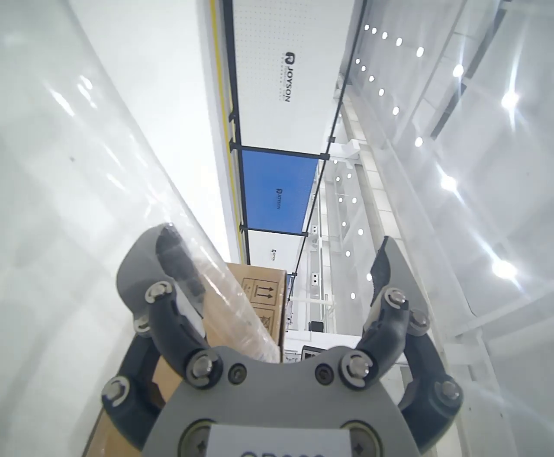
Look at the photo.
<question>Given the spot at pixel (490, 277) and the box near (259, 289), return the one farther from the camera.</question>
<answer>the spot at pixel (490, 277)</answer>
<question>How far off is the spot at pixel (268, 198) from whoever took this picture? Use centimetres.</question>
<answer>291 cm</answer>
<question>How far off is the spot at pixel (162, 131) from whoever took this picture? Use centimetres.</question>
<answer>23 cm</answer>
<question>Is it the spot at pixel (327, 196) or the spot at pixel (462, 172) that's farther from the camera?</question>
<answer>the spot at pixel (327, 196)</answer>
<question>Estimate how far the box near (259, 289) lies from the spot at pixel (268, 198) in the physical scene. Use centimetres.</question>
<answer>269 cm</answer>
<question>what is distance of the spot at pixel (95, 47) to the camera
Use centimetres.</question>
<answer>14 cm</answer>
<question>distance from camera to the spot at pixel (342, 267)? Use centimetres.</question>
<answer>716 cm</answer>
